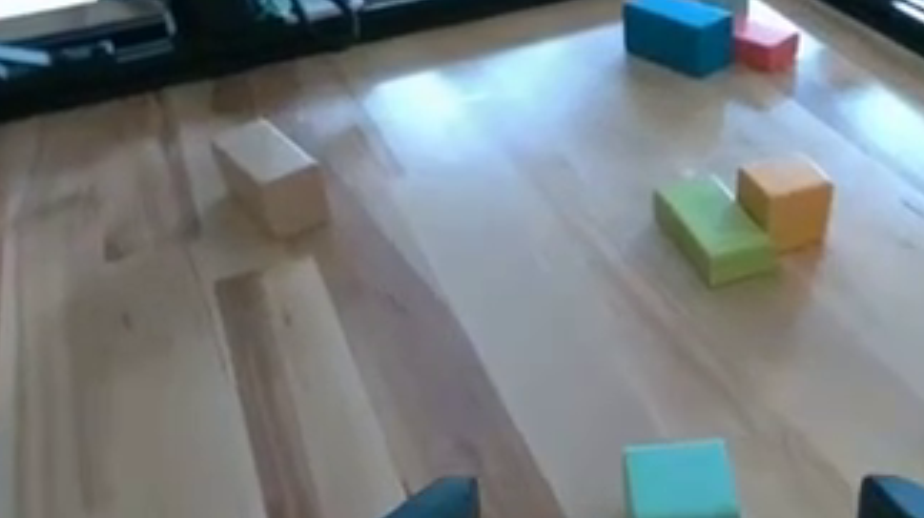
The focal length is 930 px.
Q1. Would you say my fingertips are to the right of the green block near (716, 236)?
A1. no

Q2. When the pale wooden block near (270, 178) is moved to the green block near (716, 236), does it go right or left in the photo?
A2. right

Q3. What displacement of the orange cube near (785, 201), in camera-frame left/right, up/down and forward/back, would make it coincide with the teal cube near (682, 505)? [mm]
A3. 54 millimeters left; 104 millimeters down; 120 millimeters back

Q4. In this wrist-camera image, is the pale wooden block near (270, 178) farther from the camera than the teal cube near (682, 505) or closer to it?
A4. farther

Q5. Picture-wise, does getting the pale wooden block near (270, 178) to the teal cube near (682, 505) require moving it down or up?
A5. down

